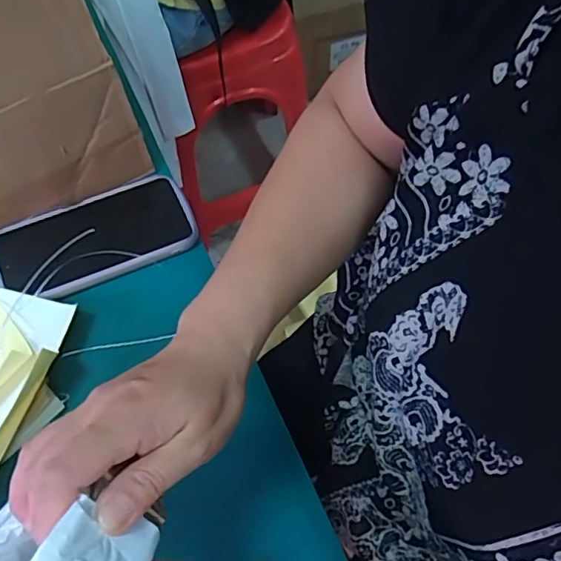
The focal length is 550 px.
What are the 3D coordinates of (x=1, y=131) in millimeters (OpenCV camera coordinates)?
(-220, -116, 430)

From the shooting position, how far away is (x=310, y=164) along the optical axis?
352 millimetres

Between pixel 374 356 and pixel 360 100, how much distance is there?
0.16 m

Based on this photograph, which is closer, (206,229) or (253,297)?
(253,297)

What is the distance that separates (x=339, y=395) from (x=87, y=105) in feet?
1.05

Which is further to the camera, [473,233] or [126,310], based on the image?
[126,310]

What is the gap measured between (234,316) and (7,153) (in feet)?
0.90

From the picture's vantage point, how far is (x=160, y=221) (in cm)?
47.9

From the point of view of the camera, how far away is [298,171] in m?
0.35

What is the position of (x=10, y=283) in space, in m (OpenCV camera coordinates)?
(-0.224, 0.003, 0.447)

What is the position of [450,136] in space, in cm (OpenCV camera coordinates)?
(6.9, -5.8, 23.2)

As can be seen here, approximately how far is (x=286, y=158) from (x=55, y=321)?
22.5 centimetres

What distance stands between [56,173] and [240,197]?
78.8 centimetres

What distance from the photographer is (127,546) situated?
230 mm

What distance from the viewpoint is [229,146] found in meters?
1.59

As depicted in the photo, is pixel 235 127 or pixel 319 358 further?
pixel 235 127

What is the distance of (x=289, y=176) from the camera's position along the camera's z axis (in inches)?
13.96

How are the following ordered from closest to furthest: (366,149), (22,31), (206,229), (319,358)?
(366,149) → (22,31) → (319,358) → (206,229)

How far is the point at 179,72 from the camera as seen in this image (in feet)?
3.09

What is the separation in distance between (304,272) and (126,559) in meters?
0.19

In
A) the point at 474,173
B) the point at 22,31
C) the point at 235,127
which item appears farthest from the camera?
the point at 235,127

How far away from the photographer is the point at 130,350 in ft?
1.43

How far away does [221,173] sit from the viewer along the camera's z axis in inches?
63.21
